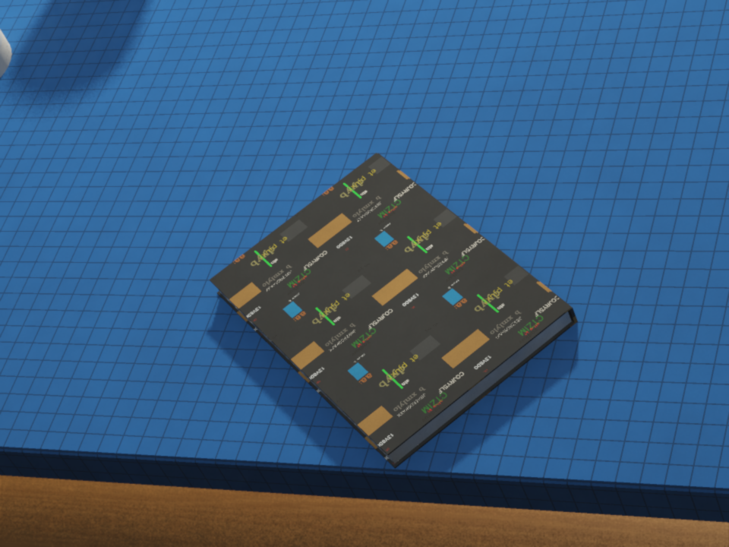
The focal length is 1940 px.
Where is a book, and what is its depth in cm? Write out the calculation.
Location: (392, 307)
Edges: (310, 384), (468, 224)
Apparent size = √((468 - 310)² + (384 - 224)²) = 225 px
Real size ≈ 13.0 cm
Distance from the camera = focal length × real size / apparent size = 1940 × 13.0 / 225 = 112.1 cm
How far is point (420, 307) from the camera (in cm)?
106.2
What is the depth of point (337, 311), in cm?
107.9
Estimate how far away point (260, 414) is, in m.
1.07
